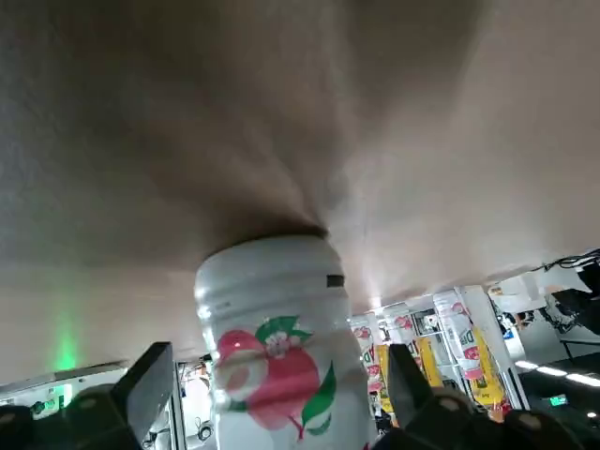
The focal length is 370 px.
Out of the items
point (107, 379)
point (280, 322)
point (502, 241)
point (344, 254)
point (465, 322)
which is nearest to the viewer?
point (280, 322)

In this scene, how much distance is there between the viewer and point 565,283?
0.93m

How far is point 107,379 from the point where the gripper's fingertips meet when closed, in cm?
69.4

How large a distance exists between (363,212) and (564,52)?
0.08 metres

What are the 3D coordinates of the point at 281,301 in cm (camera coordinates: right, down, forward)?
(-0.7, 2.5, 12.9)

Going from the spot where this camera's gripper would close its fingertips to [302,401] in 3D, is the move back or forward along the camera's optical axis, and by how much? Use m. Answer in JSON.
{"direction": "back", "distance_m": 0.035}

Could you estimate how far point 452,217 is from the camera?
17.9cm

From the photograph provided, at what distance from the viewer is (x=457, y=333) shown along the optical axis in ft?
2.67

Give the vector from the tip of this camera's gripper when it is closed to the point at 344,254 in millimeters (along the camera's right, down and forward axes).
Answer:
(33, -37, 50)

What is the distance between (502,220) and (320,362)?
0.502 feet

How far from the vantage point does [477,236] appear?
25.0cm

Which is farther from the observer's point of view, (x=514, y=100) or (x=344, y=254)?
(x=344, y=254)

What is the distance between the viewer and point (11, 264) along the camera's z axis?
0.11 m

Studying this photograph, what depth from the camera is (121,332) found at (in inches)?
11.55

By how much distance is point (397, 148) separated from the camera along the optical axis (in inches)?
3.64

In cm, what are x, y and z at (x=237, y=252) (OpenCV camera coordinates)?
(-2.4, 0.8, 13.6)

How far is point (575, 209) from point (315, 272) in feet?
0.66

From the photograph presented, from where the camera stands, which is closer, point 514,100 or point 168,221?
point 514,100

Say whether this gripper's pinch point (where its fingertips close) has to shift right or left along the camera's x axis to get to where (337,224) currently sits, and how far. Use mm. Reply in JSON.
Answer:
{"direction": "right", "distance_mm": 23}

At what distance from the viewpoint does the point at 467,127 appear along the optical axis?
0.296 ft

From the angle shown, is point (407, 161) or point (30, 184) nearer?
point (30, 184)

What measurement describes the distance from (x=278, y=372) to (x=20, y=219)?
86 mm

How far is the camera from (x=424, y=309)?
0.93 metres

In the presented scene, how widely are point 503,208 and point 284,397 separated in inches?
5.68

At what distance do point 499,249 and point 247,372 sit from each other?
0.31 m

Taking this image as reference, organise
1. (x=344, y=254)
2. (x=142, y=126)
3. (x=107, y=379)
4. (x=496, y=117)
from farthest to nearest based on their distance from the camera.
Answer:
(x=107, y=379)
(x=344, y=254)
(x=496, y=117)
(x=142, y=126)

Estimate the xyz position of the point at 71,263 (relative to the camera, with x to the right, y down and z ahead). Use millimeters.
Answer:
(-76, 11, 119)
